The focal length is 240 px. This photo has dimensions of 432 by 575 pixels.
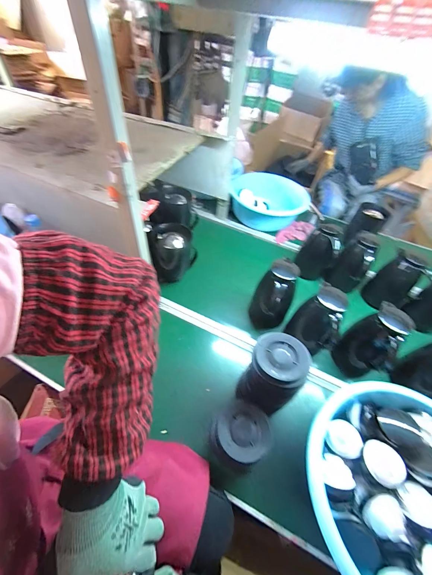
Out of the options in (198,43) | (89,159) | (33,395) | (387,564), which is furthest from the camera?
(198,43)

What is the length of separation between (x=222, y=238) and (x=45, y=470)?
96.8 centimetres

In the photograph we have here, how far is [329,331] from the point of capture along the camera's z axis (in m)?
0.660

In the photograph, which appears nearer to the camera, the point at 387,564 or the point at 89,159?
the point at 387,564

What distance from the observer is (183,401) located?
0.615 meters

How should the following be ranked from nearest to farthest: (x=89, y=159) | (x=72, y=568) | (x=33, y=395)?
(x=72, y=568) → (x=33, y=395) → (x=89, y=159)

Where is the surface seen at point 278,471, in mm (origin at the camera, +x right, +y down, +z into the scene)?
(153, 454, 582)

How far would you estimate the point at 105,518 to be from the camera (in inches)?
9.55

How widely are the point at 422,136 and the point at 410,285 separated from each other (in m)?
0.832

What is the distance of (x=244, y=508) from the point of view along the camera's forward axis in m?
0.485

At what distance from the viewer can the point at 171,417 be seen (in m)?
0.590

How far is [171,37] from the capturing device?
1.078 meters

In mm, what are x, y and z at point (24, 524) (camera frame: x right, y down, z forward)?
(-215, 267, 266)

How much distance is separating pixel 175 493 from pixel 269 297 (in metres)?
0.483

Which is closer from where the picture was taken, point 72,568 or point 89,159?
point 72,568

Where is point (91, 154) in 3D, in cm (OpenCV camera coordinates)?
(-39.6, -42.2, 74.9)

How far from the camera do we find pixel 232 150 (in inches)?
35.20

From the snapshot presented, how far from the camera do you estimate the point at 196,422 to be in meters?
0.581

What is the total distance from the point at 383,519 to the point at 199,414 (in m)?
0.396

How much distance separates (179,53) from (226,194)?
2.283ft

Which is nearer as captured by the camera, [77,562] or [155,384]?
[77,562]

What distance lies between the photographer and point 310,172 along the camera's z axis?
170.6 centimetres

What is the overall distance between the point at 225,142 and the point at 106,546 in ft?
3.399
